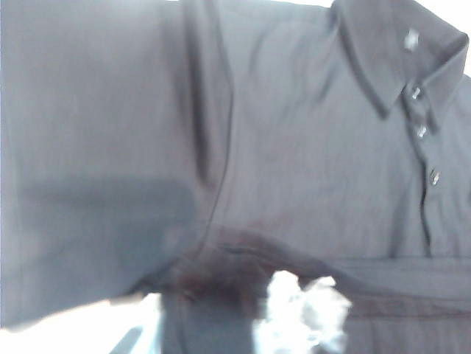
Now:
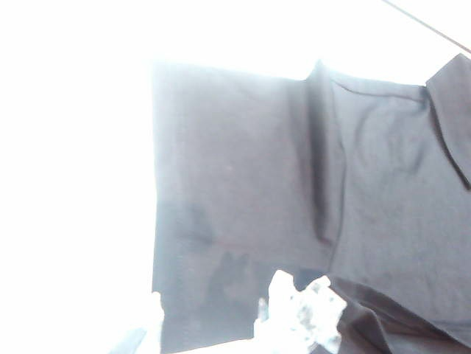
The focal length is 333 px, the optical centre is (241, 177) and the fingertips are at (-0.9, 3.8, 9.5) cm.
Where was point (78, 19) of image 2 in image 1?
out of view
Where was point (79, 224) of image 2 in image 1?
out of view
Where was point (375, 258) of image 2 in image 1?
[273, 199]
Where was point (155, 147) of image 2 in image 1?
out of view
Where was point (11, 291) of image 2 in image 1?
out of view
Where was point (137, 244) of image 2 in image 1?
out of view
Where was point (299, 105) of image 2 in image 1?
[174, 29]
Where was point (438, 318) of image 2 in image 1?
[346, 257]
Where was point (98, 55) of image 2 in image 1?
out of view
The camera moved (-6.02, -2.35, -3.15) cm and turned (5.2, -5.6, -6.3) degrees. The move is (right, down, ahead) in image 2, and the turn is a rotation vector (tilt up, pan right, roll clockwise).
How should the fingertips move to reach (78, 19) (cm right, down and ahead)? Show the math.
In image 1: out of view, so can't triangulate
Depth by eye ≈ 20.7 cm
Right of the camera = (x - centre x) * depth / focal length = (78 - 241) * 20.7 / 333 = -10.1 cm
Down from the camera = (y - centre y) * depth / focal length = (19 - 177) * 20.7 / 333 = -9.8 cm
From the fingertips = (right, down, depth) - fingertips = (-10.1, -9.8, 20.7) - (-0.9, 3.8, 9.5) = (-9.2, -13.6, 11.2) cm
If I closed now, would that point be between the fingertips? no
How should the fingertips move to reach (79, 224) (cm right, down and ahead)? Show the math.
In image 1: out of view, so can't triangulate
Depth by eye ≈ 17.4 cm
Right of the camera = (x - centre x) * depth / focal length = (79 - 241) * 17.4 / 333 = -8.5 cm
Down from the camera = (y - centre y) * depth / focal length = (224 - 177) * 17.4 / 333 = 2.5 cm
From the fingertips = (right, down, depth) - fingertips = (-8.5, 2.5, 17.4) - (-0.9, 3.8, 9.5) = (-7.6, -1.3, 7.9) cm
If I closed now, would that point be between the fingertips? no
